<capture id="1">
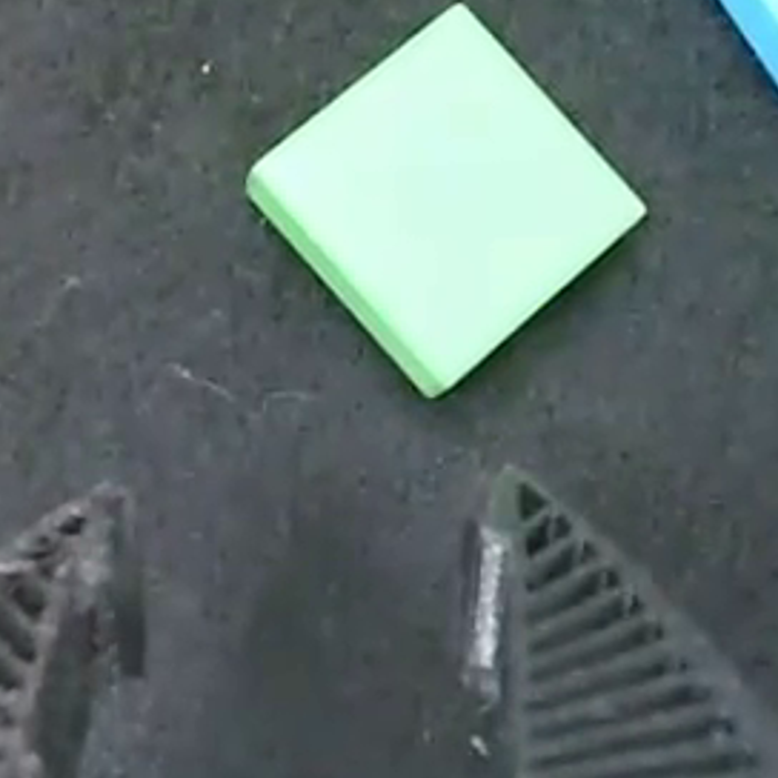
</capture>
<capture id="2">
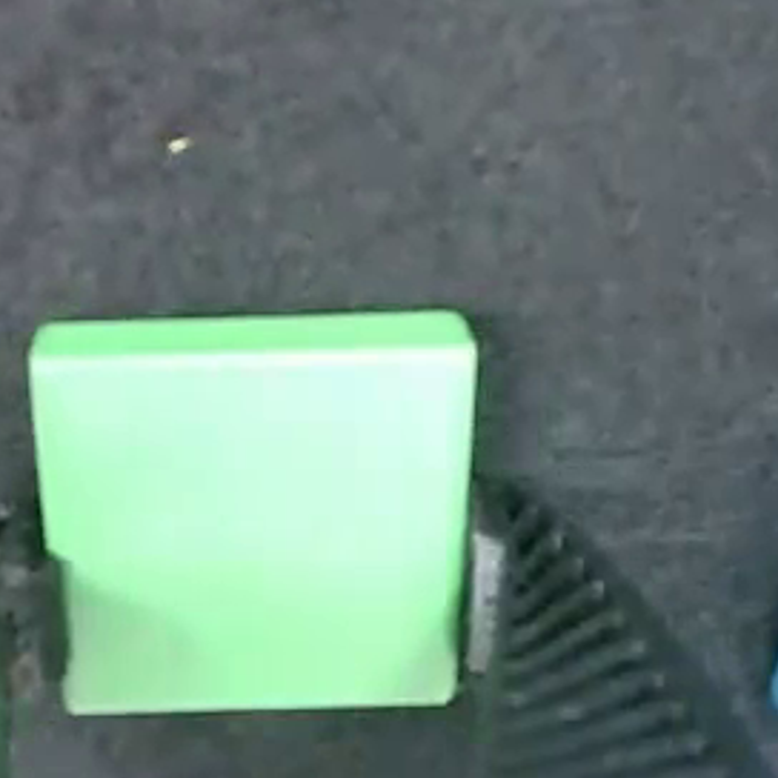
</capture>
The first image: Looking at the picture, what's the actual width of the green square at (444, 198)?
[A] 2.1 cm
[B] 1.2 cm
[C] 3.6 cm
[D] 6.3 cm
C
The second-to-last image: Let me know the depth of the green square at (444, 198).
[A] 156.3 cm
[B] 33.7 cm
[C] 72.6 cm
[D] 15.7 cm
D
